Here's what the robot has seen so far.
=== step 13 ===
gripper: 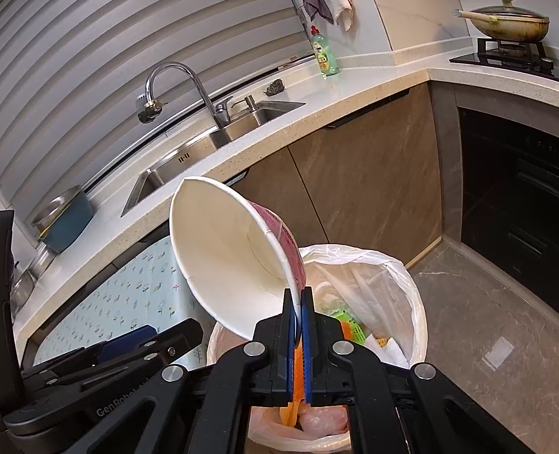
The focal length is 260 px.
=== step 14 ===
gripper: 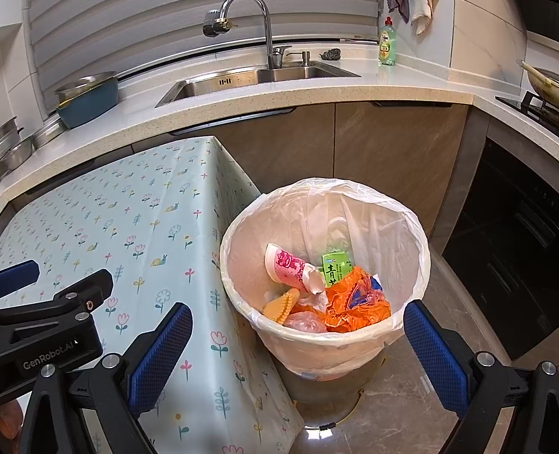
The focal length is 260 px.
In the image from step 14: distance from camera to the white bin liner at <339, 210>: 15.5 inches
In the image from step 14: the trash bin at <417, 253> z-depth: 11.1 inches
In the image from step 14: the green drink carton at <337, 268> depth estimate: 16.7 inches
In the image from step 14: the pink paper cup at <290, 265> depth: 14.9 inches
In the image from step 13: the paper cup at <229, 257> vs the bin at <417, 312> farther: the bin
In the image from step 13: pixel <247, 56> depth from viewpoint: 37.7 inches
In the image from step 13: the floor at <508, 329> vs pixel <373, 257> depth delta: 12.9 inches
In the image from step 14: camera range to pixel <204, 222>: 12.3 inches
